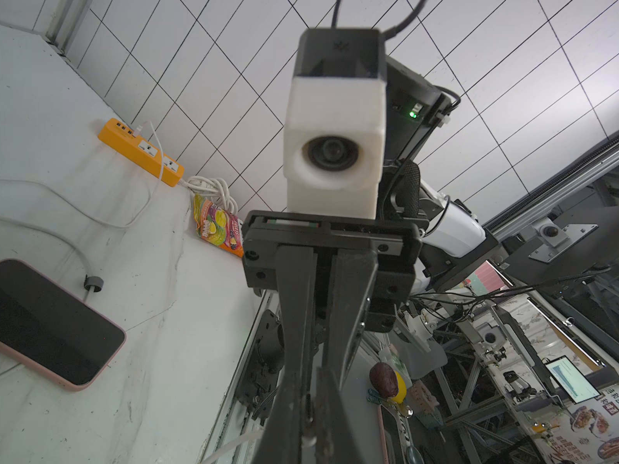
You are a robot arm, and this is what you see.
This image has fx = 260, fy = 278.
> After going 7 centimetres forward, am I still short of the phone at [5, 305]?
Yes
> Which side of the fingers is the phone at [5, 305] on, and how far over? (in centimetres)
Best guess: 29.9 centimetres left.
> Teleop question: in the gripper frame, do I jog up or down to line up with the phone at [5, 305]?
You'd move down.
